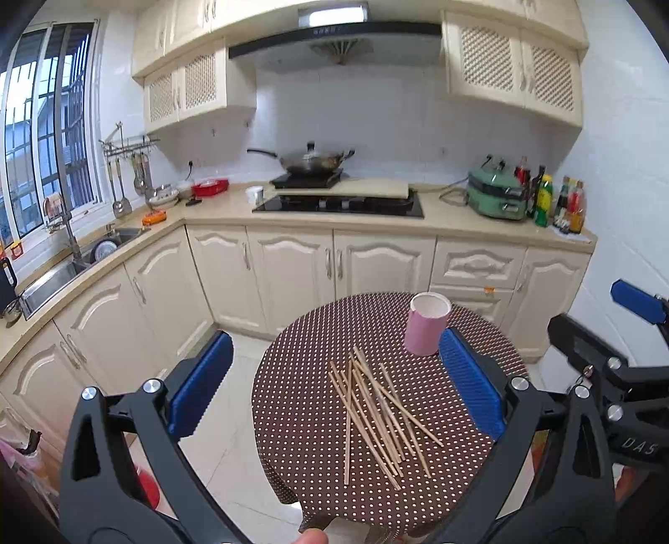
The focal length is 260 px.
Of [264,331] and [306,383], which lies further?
[264,331]

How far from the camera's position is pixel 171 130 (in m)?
1.402

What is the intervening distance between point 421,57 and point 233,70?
0.958 meters

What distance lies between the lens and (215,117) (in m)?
1.335

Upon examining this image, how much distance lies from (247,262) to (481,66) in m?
1.394

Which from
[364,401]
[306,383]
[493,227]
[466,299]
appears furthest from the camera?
[466,299]

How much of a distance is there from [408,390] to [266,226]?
0.850 metres

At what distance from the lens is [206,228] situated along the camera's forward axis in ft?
3.682

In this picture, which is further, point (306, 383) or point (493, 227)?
point (493, 227)

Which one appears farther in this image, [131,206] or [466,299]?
[131,206]

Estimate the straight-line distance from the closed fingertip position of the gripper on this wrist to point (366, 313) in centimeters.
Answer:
49.3

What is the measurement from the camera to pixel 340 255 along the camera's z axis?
102.6 cm

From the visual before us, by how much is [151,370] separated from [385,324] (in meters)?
1.120

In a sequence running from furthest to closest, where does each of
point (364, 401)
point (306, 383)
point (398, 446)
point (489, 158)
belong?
point (489, 158), point (306, 383), point (364, 401), point (398, 446)

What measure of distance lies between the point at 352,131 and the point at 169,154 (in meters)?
1.313

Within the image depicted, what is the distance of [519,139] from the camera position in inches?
41.32

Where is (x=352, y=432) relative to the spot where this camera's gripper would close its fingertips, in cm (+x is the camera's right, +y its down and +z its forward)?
(2.6, 23.6, 21.0)

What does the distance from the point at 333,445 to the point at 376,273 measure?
2.504 ft

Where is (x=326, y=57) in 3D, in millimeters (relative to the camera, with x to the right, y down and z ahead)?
(-46, -981, 975)

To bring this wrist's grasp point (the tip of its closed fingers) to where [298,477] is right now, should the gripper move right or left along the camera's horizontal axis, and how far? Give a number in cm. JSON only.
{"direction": "left", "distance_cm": 5.3}

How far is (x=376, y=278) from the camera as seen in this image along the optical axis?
1040mm

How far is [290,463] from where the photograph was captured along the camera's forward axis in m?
0.289

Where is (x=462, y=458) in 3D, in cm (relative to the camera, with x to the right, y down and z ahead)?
(19.1, 30.2, 26.8)

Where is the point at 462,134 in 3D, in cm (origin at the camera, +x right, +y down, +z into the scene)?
(67.9, -66.9, 115.0)

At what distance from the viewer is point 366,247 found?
0.985m

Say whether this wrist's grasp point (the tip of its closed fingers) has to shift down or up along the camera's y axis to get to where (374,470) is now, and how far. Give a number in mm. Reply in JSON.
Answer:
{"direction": "down", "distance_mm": 268}

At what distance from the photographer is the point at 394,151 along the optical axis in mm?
1294
